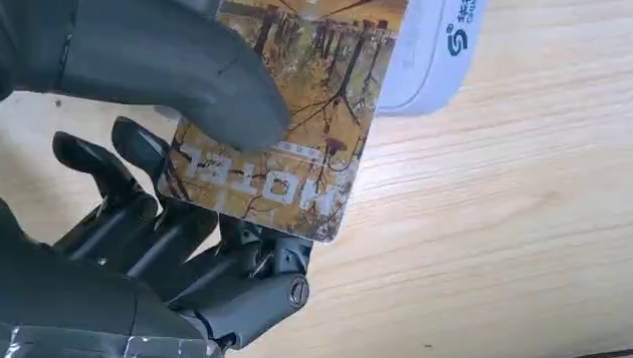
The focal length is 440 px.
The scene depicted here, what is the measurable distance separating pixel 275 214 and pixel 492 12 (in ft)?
0.441

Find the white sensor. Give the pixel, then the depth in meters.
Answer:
[442,33], 0.159 meters

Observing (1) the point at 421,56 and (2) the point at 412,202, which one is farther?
(2) the point at 412,202

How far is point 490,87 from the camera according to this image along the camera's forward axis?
20.9cm

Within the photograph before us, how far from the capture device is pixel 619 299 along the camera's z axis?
322 mm

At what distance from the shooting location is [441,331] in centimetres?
30.2

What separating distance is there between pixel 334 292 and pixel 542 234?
0.419 ft

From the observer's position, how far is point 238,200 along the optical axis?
0.399 ft

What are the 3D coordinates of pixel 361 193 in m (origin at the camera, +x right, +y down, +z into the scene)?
(0.022, 0.007, 0.224)

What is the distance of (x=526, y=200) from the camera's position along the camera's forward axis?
251 millimetres

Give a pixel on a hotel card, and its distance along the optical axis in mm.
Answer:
[300,102], 121 mm

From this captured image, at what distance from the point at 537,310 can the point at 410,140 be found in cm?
18.0

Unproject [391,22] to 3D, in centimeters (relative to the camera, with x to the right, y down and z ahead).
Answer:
(2.0, -4.2, 12.1)

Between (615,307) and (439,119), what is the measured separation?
227 mm

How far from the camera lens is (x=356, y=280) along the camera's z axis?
25.8 centimetres

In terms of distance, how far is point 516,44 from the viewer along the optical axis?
20.0 cm

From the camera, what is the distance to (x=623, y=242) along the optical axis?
0.287m

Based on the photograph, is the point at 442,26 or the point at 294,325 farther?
the point at 294,325

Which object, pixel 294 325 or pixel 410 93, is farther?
pixel 294 325
